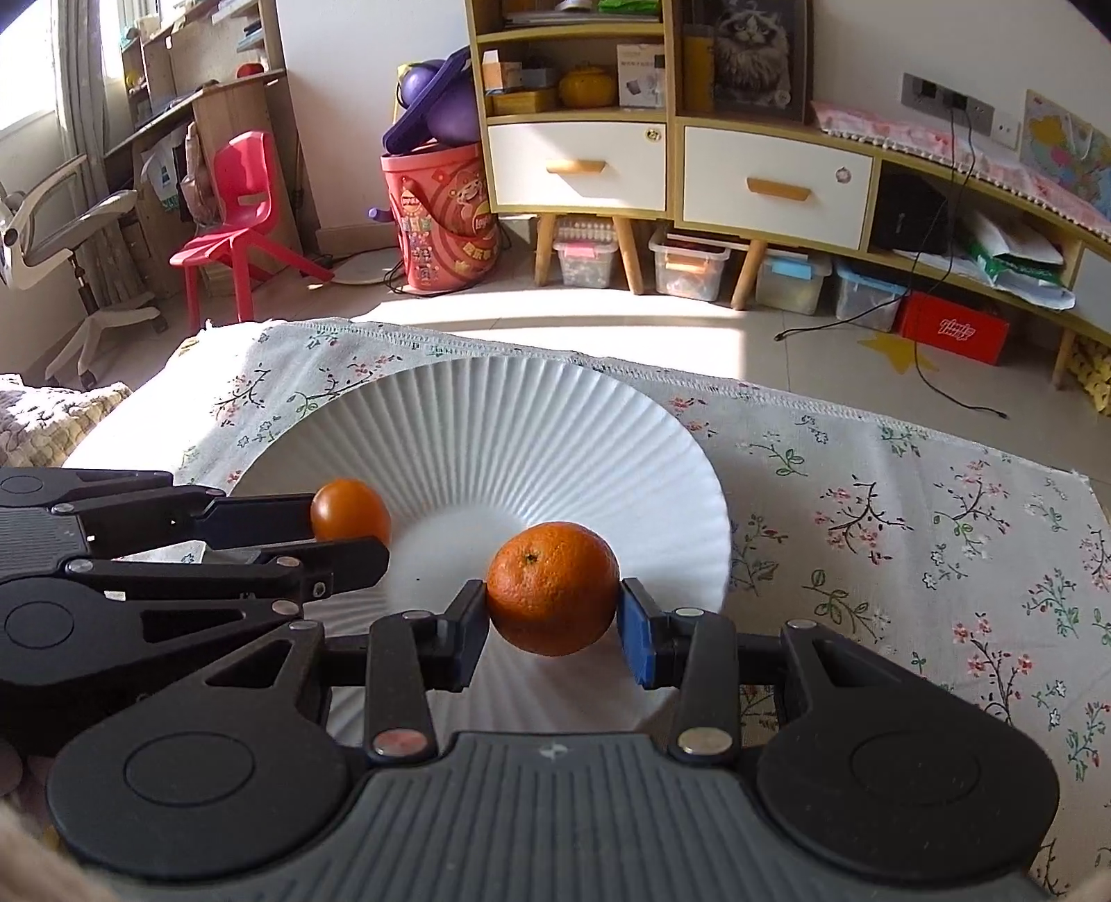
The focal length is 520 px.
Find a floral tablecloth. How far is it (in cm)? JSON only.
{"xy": [903, 500], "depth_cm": 22.7}
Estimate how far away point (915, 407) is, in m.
0.760
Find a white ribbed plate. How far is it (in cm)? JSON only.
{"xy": [487, 424], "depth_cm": 24.6}
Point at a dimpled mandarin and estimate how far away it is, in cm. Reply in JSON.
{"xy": [553, 587], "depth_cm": 12.4}
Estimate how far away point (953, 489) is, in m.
0.229
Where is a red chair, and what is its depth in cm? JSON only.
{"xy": [237, 209], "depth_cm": 111.6}
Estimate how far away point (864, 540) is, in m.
0.213
